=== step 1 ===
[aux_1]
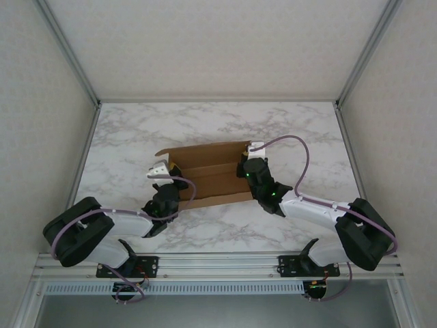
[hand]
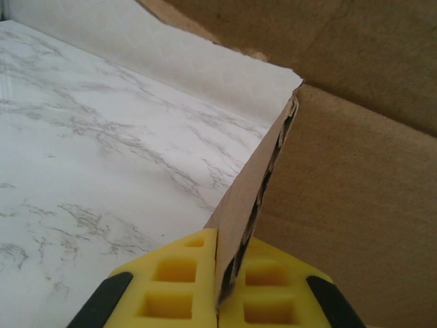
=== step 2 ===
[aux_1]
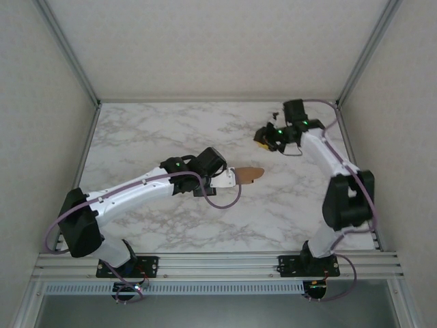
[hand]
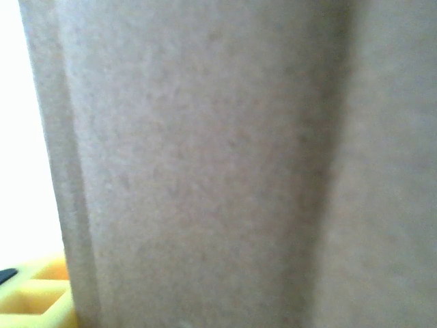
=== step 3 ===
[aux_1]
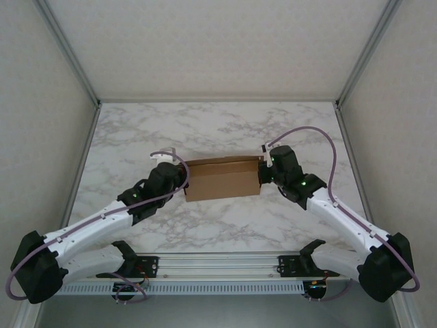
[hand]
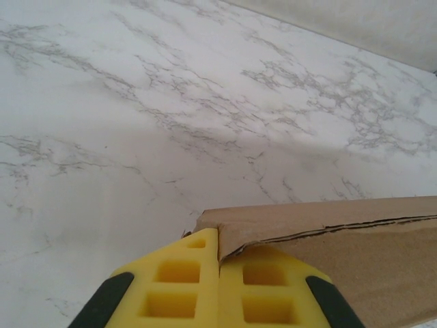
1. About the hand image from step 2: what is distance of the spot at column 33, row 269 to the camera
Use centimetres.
approx. 6.3 centimeters
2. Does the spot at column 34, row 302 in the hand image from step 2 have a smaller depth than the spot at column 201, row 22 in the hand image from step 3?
yes
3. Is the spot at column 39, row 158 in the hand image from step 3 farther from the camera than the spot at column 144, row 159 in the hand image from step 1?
no
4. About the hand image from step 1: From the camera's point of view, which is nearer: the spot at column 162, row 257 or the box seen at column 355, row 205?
the spot at column 162, row 257
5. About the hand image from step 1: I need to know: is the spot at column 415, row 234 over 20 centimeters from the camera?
no
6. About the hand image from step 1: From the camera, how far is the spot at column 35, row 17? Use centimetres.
approx. 50.5 centimeters
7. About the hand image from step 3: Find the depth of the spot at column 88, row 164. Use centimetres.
approx. 26.3 centimeters
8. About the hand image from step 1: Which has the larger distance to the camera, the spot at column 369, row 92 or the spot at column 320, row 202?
the spot at column 320, row 202
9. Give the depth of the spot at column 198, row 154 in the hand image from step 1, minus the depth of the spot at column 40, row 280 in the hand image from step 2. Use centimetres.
31.5 centimeters
